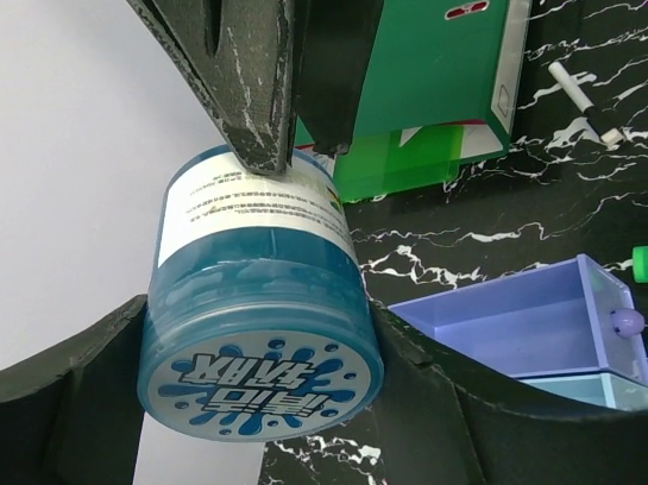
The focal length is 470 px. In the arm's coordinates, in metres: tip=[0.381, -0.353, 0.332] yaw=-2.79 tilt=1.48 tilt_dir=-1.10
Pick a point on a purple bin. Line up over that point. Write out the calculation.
Purple bin: pixel (533, 323)
Where the gripper would land: (642, 432)
Offset right in the image ≈ -0.043 m
Offset up in the image ≈ 0.090 m
Image right, in the arm's axes = (cos(yaw), sin(yaw)) = (cos(-2.79), sin(-2.79)) = (-0.939, -0.344)
Image up, in the arm's axes = (-sin(yaw), cos(yaw)) = (0.344, -0.939)
Move = offset right × image right + offset up × image up = -0.043 × (-0.939, -0.344) + 0.090 × (0.344, -0.939) = (0.071, -0.070) m
Goal = tip + move = (0.381, -0.353) + (0.071, -0.070) = (0.452, -0.423) m
Length of the move = √(0.071² + (-0.070)²) = 0.100 m
Lined up already (within 0.02 m)? 0.100 ≥ 0.02, so no
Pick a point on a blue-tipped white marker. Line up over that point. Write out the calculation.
Blue-tipped white marker: pixel (612, 137)
Where the gripper would land: (642, 432)
Offset right in the image ≈ 0.064 m, ignoring height (the point only appears left of the landing spot because of the viewpoint)
Offset up in the image ≈ 0.214 m
Image right, in the arm's axes = (cos(yaw), sin(yaw)) = (cos(-2.79), sin(-2.79)) = (-0.939, -0.344)
Image up, in the arm's axes = (-sin(yaw), cos(yaw)) = (0.344, -0.939)
Move = offset right × image right + offset up × image up = 0.064 × (-0.939, -0.344) + 0.214 × (0.344, -0.939) = (0.014, -0.223) m
Goal = tip + move = (0.381, -0.353) + (0.014, -0.223) = (0.395, -0.576) m
Length of the move = √(0.014² + (-0.223)²) = 0.223 m
Lined up already (within 0.02 m)? 0.223 ≥ 0.02, so no
